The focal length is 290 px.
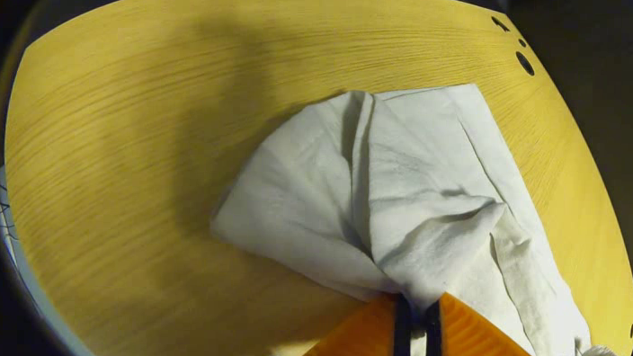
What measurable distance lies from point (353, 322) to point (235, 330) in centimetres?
4.8

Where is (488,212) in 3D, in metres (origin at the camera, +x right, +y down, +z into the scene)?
(0.108, 0.027, 0.158)

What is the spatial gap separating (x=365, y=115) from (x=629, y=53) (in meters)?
0.533

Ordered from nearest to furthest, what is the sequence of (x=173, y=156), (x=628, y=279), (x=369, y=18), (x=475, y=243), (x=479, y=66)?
(x=173, y=156) < (x=475, y=243) < (x=369, y=18) < (x=479, y=66) < (x=628, y=279)

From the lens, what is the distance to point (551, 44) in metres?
0.389

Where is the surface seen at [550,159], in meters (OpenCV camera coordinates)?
(0.299, -0.027, 0.281)

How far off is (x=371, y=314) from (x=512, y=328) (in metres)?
0.123

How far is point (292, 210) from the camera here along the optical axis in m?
0.121

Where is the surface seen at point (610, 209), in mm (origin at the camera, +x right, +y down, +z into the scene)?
(636, 95, 384)

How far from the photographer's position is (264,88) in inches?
5.36

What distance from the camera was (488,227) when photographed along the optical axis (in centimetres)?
15.1

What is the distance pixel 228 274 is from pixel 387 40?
0.670 feet

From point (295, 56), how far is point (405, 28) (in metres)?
0.129

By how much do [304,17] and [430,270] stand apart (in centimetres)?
18.4

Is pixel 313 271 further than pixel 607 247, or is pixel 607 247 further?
pixel 607 247

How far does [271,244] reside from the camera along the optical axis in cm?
11.4

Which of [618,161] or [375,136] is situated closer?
[375,136]

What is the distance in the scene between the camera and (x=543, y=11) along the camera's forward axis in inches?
14.02

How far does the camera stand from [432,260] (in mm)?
129

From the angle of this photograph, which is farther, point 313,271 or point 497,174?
point 497,174

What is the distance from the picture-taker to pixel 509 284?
0.508 ft

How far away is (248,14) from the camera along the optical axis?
0.467ft

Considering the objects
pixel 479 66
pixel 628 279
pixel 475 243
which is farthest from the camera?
pixel 628 279
